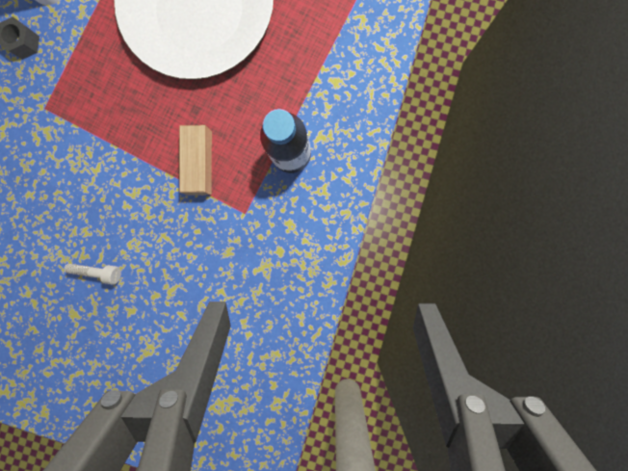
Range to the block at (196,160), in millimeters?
approx. 417 millimeters

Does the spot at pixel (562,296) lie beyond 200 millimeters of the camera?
yes

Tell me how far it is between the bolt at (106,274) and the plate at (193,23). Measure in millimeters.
approx. 334 millimeters

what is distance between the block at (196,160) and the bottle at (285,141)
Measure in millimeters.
approx. 139 millimeters

